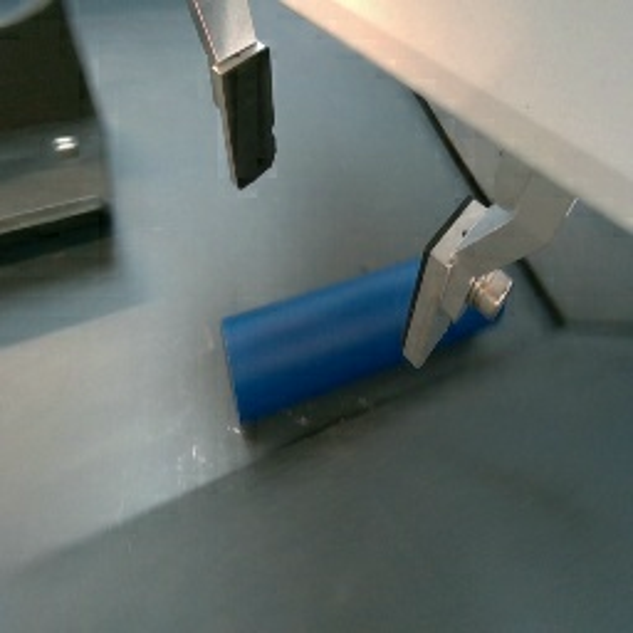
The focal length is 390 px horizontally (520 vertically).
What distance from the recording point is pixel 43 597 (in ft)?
0.465

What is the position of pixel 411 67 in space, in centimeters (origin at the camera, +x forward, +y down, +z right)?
(7.6, -3.7, 2.0)

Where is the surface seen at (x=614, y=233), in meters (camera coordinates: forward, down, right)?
(0.222, -0.036, 0.177)

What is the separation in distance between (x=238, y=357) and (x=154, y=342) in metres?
0.070

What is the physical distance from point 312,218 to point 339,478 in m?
0.143

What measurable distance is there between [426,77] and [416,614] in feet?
0.336

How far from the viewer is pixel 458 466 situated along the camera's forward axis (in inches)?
5.94

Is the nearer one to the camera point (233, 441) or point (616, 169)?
point (616, 169)

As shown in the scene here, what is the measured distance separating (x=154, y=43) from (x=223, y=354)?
0.240 m

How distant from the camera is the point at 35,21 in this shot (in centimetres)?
22.6

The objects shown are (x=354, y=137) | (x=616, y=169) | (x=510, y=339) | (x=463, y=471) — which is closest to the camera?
(x=616, y=169)

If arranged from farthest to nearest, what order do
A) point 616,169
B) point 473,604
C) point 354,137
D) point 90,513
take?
1. point 354,137
2. point 90,513
3. point 473,604
4. point 616,169

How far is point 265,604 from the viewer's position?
11.9 centimetres

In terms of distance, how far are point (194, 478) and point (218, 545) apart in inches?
1.85

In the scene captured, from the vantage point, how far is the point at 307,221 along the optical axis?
0.854ft

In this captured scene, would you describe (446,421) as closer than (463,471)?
No

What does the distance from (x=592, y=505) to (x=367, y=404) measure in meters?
0.105

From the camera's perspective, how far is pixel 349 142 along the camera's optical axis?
298mm

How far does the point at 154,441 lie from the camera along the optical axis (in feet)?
0.626

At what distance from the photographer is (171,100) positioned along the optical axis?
0.981ft

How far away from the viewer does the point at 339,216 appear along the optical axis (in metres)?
0.265

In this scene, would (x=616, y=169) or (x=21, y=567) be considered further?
(x=21, y=567)

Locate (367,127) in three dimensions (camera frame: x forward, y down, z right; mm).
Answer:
(307, -113, 46)
